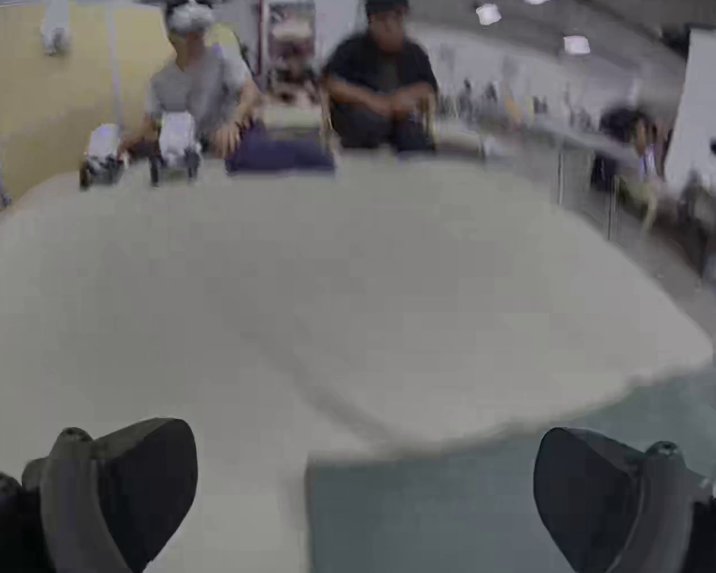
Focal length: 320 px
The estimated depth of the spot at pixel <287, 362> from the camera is 40.1 cm.
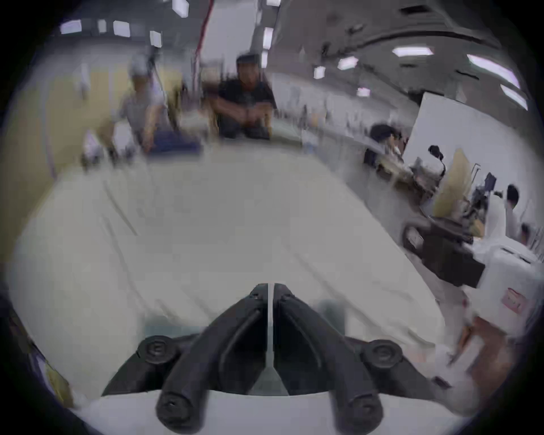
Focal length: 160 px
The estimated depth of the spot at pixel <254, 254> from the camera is 42.2 cm.
